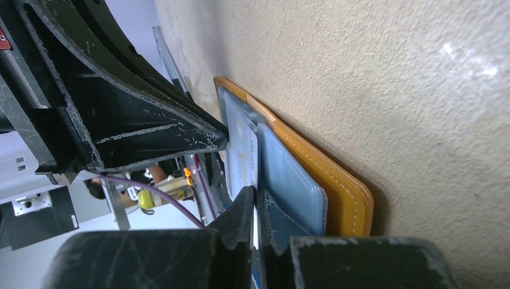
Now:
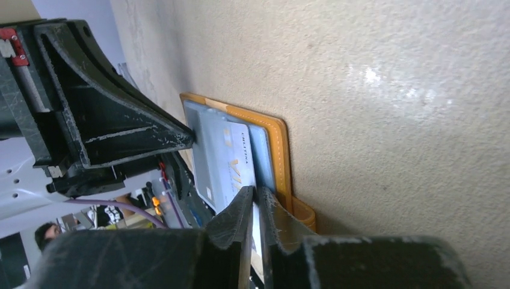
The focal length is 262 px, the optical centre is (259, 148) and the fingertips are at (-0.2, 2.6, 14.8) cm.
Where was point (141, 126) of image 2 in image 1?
[164, 124]
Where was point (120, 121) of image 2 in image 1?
[139, 115]
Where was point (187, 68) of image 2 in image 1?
[225, 49]
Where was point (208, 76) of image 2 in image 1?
[254, 67]
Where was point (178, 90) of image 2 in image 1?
[212, 72]
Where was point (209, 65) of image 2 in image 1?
[256, 53]
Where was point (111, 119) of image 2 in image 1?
[128, 113]
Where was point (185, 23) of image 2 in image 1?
out of view
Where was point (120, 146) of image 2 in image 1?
[140, 145]
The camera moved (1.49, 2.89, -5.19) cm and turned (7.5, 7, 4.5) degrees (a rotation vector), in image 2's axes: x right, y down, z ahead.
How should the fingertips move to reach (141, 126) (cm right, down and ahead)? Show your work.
Same point in image 1: (164, 124)
Lens distortion: small
Corrected for the turn = (164, 124) rotated by (-7.5, -7, -4.5) degrees = (126, 167)
Disparity in y = 167 - 126 = 41 px
Pixels from centre = 167 - 148 = 19 px
Depth = (focal length × move down - pixels from centre × move ahead) / disparity = (262 × 2.89 - 19 × (-5.19)) / 41 = (757.18 - (-98.61)) / 41 = 855.79 / 41 = 20.9 cm
Right of the camera = (x - centre x) × depth / focal length = (141 - 259) × 20.9 / 262 = -9.4 cm
Down from the camera = (y - centre y) × depth / focal length = (126 - 148) × 20.9 / 262 = -1.8 cm
From the fingertips = (right, down, depth) - fingertips = (-9.4, -1.8, 20.9) - (-0.2, 2.6, 14.8) = (-9.2, -4.4, 6.1) cm
If I closed now, would that point be between the fingertips? no
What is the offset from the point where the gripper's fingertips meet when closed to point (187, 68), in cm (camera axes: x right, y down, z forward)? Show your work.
Same point in image 1: (225, 49)
Lens distortion: small
Corrected for the turn = (225, 49) rotated by (-7.5, -7, -4.5) degrees = (187, 89)
Disparity in y = 89 - 68 = 21 px
Pixels from centre = 89 - 148 = -59 px
Depth = (focal length × move down - pixels from centre × move ahead) / disparity = (262 × 2.89 - (-59) × (-5.19)) / 21 = (757.18 - 306.21) / 21 = 450.97 / 21 = 21.5 cm
Right of the camera = (x - centre x) × depth / focal length = (187 - 259) × 21.5 / 262 = -5.9 cm
Down from the camera = (y - centre y) × depth / focal length = (68 - 148) × 21.5 / 262 = -6.6 cm
From the fingertips = (right, down, depth) - fingertips = (-5.9, -6.6, 21.5) - (-0.2, 2.6, 14.8) = (-5.7, -9.2, 6.7) cm
If I closed now, would that point be between the fingertips? no
